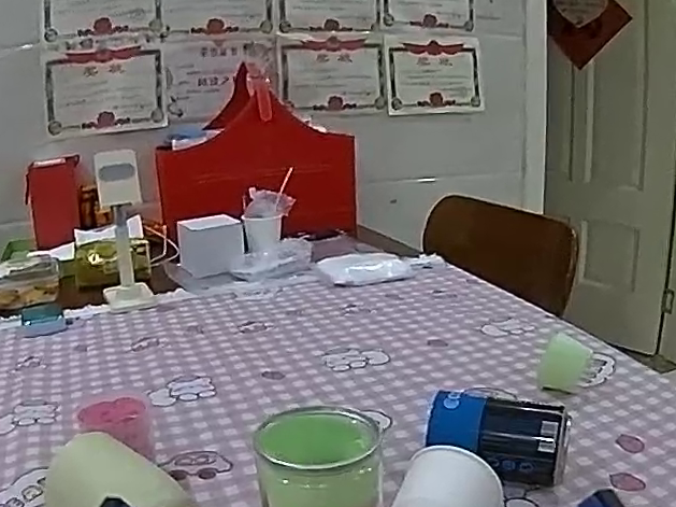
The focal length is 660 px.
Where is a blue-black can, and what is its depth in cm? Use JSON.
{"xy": [519, 436], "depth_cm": 49.5}
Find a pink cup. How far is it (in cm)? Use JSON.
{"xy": [125, 417], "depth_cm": 50.5}
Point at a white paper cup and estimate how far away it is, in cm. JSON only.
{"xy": [447, 494], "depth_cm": 41.3}
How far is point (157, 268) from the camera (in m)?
1.16
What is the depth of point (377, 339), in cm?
83.0
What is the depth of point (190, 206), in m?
1.30
